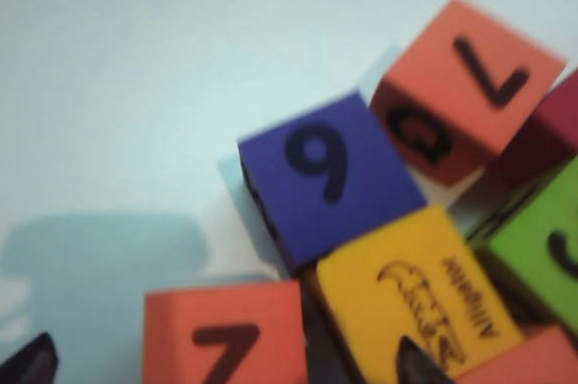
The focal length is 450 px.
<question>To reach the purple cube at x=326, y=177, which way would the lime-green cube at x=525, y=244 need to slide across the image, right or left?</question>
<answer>left</answer>
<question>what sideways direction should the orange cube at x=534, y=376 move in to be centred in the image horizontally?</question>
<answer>left</answer>
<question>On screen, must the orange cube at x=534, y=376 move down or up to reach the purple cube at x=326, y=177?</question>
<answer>up</answer>
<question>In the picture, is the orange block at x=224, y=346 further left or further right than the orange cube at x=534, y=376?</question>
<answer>left</answer>
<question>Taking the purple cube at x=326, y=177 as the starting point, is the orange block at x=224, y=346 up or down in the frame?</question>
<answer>down</answer>
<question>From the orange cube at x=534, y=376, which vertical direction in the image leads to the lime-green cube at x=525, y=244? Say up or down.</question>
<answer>up</answer>
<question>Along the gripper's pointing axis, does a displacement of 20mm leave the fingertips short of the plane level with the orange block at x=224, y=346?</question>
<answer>yes</answer>
